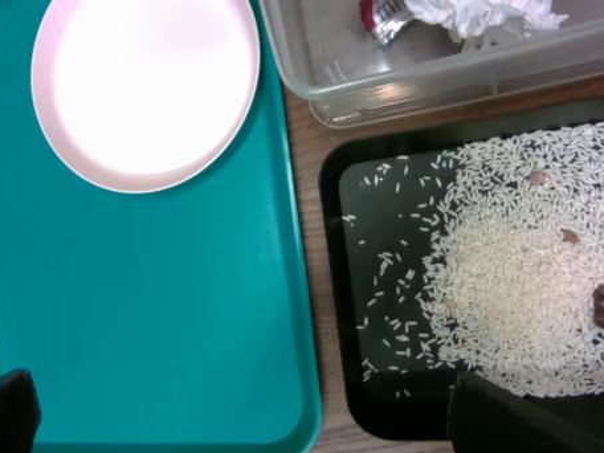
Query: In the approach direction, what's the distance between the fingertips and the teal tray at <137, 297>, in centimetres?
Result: 22.4 cm
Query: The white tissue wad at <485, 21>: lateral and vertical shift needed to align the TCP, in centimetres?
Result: right by 12.8 cm and up by 8.1 cm
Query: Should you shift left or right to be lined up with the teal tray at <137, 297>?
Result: left
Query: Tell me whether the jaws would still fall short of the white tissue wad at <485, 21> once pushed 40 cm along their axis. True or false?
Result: false
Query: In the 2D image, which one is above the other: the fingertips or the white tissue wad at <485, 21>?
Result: the white tissue wad at <485, 21>
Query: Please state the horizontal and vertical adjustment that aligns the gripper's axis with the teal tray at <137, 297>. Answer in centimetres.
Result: left by 8.6 cm and down by 11.8 cm
